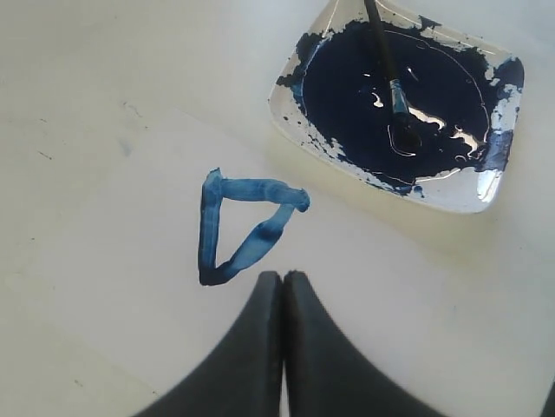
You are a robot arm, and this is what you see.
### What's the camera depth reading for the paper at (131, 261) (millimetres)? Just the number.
349

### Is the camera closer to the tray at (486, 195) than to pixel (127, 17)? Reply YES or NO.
YES

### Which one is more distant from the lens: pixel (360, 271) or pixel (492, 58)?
pixel (492, 58)

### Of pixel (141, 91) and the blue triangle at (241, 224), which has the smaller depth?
blue triangle at (241, 224)

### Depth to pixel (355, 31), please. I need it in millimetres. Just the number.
487

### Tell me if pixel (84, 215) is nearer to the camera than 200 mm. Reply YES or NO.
NO

